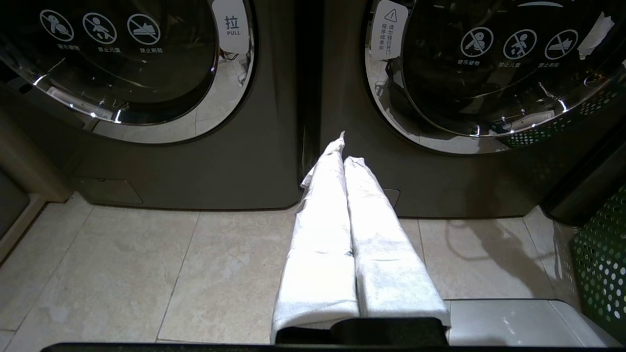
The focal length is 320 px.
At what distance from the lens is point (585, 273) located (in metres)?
0.84

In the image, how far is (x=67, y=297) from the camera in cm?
83.2

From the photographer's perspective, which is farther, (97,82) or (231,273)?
(231,273)

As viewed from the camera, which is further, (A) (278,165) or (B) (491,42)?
(A) (278,165)

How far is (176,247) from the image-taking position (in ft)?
3.04

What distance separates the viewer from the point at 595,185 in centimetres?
85.6

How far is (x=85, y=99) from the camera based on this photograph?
68.5 cm

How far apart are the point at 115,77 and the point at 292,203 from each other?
1.789 feet

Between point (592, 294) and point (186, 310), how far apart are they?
3.326 ft

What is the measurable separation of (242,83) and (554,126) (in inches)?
26.06

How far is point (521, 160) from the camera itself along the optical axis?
0.79m

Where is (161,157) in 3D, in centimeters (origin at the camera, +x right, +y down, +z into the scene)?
(-37.3, -5.4, 80.9)

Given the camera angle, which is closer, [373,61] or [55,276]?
[373,61]

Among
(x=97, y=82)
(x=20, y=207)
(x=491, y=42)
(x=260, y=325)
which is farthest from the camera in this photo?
(x=20, y=207)

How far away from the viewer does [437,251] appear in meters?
0.93

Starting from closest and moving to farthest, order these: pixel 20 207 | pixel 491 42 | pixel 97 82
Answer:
1. pixel 491 42
2. pixel 97 82
3. pixel 20 207

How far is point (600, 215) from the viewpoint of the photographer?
828 millimetres

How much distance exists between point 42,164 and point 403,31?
38.20 inches

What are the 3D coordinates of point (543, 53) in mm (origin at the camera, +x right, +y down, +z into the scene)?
(417, -226, 585)

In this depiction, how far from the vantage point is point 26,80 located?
2.107 feet

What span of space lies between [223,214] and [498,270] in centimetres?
80.3

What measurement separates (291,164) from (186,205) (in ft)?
1.16

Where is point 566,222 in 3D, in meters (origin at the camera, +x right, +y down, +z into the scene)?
(0.769, 0.133, 0.980)
